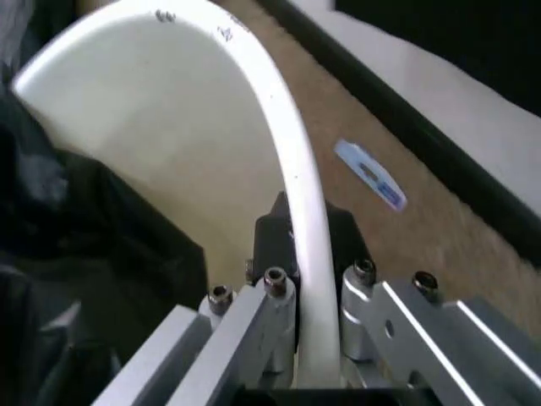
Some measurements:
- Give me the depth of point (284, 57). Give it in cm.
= 45.7
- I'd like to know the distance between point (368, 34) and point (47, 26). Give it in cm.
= 53.1
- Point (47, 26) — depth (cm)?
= 47.5
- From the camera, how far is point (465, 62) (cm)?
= 15.0
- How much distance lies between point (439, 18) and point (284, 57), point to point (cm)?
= 33.7
